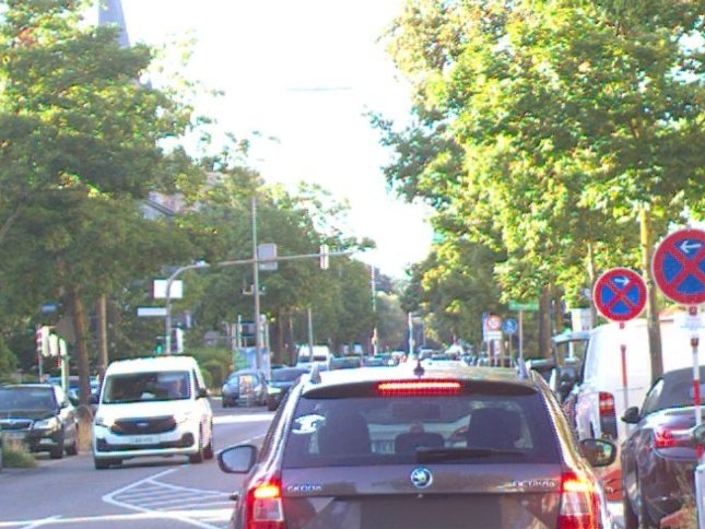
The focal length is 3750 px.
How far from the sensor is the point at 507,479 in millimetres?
15674

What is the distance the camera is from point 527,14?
4732cm

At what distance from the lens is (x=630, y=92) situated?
41.1 m

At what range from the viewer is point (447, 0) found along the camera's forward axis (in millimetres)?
49455

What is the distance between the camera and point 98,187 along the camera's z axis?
66.0m
